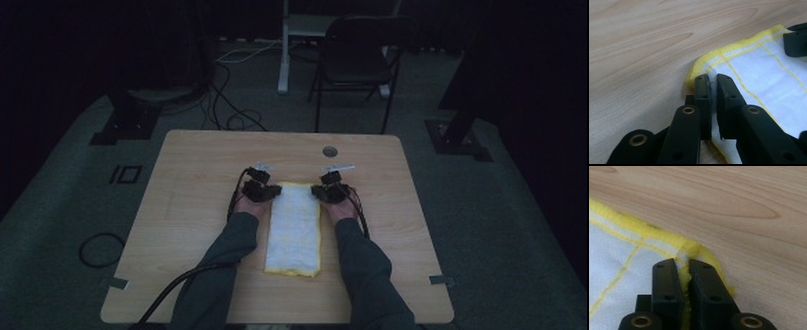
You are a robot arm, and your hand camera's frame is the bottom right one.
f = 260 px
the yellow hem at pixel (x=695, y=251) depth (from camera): 4.1 in
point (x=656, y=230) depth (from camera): 4.4 in
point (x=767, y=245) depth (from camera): 5.0 in
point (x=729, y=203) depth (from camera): 5.5 in
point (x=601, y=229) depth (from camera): 4.6 in
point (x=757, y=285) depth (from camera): 4.6 in
